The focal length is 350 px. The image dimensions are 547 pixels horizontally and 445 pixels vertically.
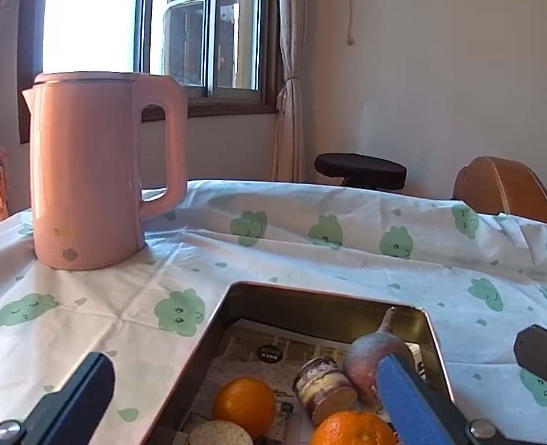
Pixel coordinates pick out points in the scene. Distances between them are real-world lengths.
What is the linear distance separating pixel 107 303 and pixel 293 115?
2195 mm

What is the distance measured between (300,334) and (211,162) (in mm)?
1613

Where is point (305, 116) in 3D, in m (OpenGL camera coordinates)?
(0.247, 0.806, -2.589)

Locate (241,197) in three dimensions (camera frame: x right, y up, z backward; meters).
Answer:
(-0.041, 0.033, -0.454)

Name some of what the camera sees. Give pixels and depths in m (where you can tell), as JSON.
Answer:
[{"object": "table", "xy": [312, 245], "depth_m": 0.410}, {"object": "tin", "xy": [196, 373]}, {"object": "kettle", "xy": [98, 170], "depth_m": 0.326}, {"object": "big reddish-brown stemmed fruit", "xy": [369, 360], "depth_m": 0.188}]

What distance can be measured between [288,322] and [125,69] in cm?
138.4

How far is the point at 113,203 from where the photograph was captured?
34.6cm

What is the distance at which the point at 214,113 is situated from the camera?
1.73m

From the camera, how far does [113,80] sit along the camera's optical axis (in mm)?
306

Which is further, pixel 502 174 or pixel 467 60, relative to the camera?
pixel 467 60

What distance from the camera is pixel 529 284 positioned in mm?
379

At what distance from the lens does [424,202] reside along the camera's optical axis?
1.520 feet

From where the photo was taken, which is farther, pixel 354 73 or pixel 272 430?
pixel 354 73

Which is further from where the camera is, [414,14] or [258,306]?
[414,14]

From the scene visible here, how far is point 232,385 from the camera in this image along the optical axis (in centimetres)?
17.2

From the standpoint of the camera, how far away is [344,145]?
256.0 centimetres

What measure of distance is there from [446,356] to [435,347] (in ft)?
0.24

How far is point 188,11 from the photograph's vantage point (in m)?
1.54
